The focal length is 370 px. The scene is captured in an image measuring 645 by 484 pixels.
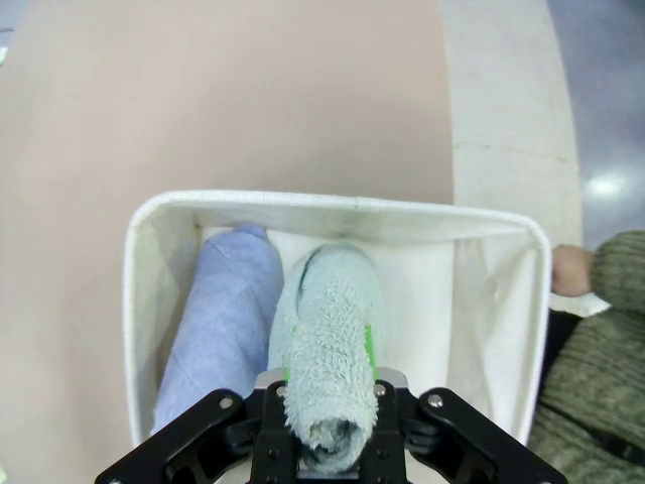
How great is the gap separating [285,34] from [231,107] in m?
0.104

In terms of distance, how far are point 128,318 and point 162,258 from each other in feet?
0.202

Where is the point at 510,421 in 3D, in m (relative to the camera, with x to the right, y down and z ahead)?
(0.147, 0.135, 0.240)

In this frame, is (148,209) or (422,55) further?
(422,55)

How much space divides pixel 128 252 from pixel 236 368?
103 millimetres

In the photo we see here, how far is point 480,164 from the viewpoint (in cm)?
127.3

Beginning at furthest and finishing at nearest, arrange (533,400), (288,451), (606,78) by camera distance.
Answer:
(606,78), (533,400), (288,451)

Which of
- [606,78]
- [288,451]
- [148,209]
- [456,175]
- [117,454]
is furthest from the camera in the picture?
[606,78]

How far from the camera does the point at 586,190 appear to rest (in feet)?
4.367

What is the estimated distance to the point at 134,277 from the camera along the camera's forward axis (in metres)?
0.203

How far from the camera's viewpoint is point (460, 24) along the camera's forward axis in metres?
1.282

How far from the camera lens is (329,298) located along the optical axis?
131 millimetres

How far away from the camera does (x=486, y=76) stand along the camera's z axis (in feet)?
4.217

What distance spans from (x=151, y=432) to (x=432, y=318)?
27.2 cm

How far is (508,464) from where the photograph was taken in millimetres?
70

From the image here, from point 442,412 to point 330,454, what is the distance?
0.112 ft

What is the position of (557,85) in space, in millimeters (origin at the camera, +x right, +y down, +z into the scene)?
(1082, -764, 1326)

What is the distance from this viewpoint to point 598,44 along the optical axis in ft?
4.537

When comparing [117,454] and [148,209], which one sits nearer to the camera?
[148,209]

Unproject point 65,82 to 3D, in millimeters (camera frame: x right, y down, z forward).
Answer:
(-309, -201, 326)

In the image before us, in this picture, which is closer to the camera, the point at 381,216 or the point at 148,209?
the point at 148,209

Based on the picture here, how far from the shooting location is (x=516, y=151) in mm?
1290

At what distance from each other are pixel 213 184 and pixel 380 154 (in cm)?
16.8
